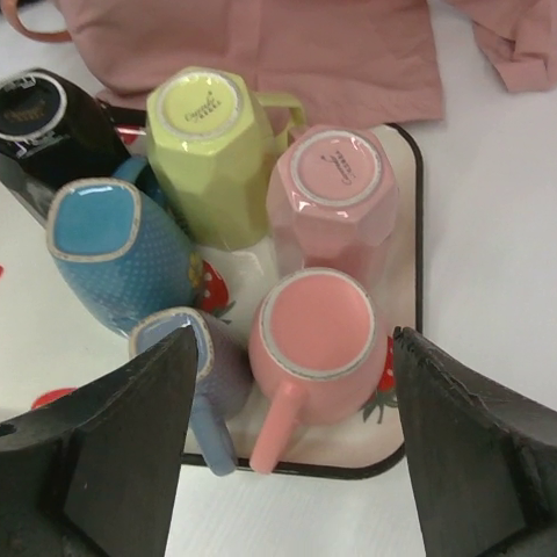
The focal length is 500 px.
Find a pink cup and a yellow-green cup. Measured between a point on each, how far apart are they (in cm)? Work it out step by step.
Pink cup: at (332, 196), depth ≈ 25.9 cm
Yellow-green cup: at (216, 147), depth ≈ 27.1 cm
Difference in the image plane ≈ 6.8 cm
Depth difference = 27.1 − 25.9 = 1.2 cm
Straight-line distance = √(difference in the image plane² + depth difference²) = √(6.8² + 1.2²) = 6.9 cm
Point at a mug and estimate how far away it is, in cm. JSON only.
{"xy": [319, 335], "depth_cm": 24.0}
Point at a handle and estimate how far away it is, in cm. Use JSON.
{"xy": [291, 395], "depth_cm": 23.9}
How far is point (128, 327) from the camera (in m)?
0.32
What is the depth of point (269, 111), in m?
0.34
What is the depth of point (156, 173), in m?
0.31
